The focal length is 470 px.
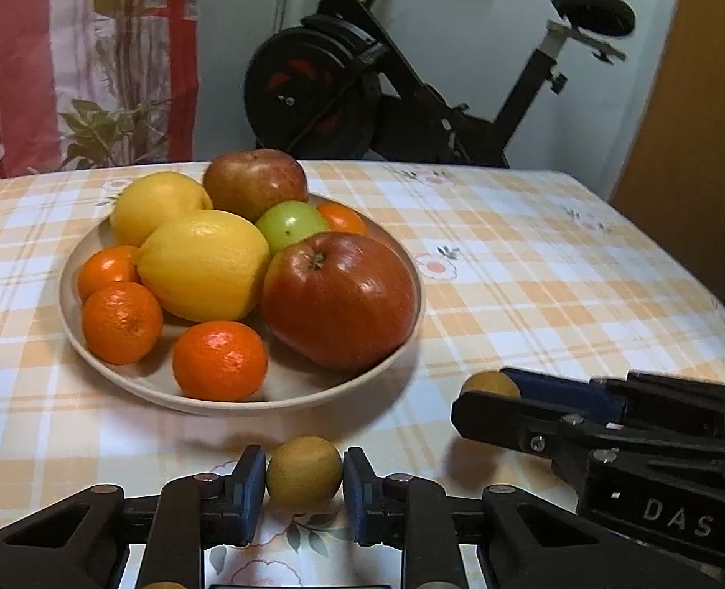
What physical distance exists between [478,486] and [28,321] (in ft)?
0.817

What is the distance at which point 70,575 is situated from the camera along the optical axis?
50 millimetres

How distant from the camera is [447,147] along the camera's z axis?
119.1 centimetres

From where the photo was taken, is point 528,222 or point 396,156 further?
point 396,156

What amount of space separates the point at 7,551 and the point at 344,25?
4.434 ft

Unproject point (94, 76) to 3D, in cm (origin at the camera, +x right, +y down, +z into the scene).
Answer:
(-43.4, -39.0, 63.5)

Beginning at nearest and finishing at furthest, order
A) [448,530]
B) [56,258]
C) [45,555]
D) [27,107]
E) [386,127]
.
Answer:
[45,555], [448,530], [56,258], [27,107], [386,127]

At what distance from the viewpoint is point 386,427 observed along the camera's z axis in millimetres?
207

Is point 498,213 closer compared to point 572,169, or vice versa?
point 498,213

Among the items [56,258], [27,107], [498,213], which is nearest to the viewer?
[56,258]

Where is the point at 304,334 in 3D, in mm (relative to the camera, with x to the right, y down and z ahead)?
(-25, 17, 197)

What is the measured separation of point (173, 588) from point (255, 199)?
0.760ft

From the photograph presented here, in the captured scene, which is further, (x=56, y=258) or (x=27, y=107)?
(x=27, y=107)

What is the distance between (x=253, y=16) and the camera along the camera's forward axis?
1.347 m

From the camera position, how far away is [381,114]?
126.8 centimetres

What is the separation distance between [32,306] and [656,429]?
0.324 metres

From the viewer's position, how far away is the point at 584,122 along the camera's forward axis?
122.4cm

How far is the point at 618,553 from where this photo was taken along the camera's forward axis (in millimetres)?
63

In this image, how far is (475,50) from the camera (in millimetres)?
1274

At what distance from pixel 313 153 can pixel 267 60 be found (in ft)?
1.109

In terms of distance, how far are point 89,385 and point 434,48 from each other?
1.458 m

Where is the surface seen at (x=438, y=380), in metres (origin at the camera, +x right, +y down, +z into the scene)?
(0.040, 0.044, 0.237)

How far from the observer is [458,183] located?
0.470m
